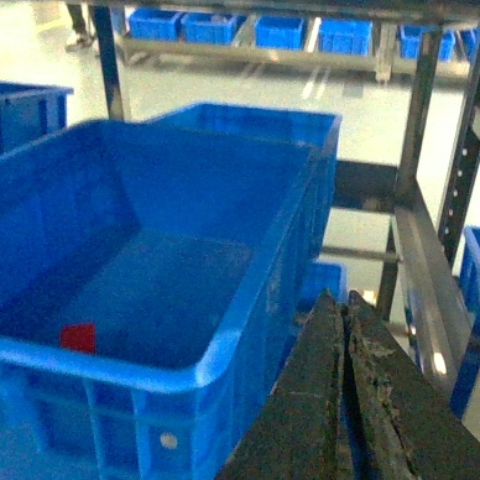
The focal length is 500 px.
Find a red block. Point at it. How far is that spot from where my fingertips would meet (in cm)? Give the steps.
Where the fingertips would meet: at (334, 307), depth: about 10.1 cm
Red block: at (79, 338), depth: about 47.0 cm
Ahead = object depth - fingertip depth = 47.0 - 10.1 = 36.9 cm
Right of the fingertips: about -21.0 cm
Down from the fingertips: about 11.3 cm
Total distance = sqrt(ahead^2 + right^2 + down^2) = sqrt(36.9^2 + (-21.0)^2 + 11.3^2) = 43.9 cm
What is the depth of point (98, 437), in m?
0.28
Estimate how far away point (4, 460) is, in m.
0.30
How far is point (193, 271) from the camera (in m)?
0.65
